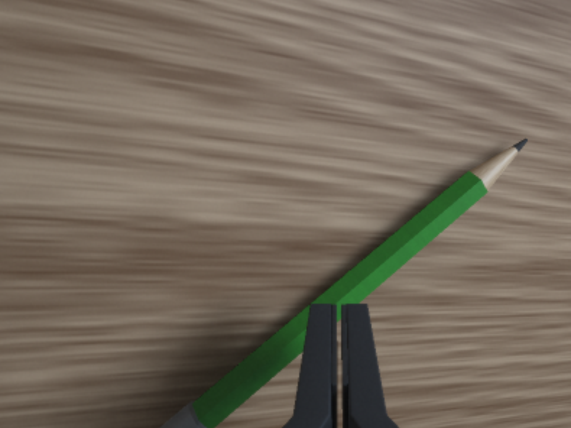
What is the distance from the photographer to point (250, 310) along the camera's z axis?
137 mm

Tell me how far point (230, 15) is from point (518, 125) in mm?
102

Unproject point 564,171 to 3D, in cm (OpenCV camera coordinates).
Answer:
(10.5, -1.6, 15.1)

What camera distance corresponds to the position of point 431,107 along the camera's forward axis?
13.2 centimetres

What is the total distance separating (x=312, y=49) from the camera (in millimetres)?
120

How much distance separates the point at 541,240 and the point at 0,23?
0.18 meters

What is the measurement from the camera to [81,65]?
109 mm

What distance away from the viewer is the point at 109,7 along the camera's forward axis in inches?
4.21

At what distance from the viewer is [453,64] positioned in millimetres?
130

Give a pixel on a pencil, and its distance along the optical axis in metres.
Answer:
(341, 291), 0.133 metres

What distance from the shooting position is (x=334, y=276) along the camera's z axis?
140 millimetres

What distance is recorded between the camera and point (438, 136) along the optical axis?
13.6cm

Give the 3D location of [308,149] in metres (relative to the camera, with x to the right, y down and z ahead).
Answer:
(0.008, -0.019, 0.127)
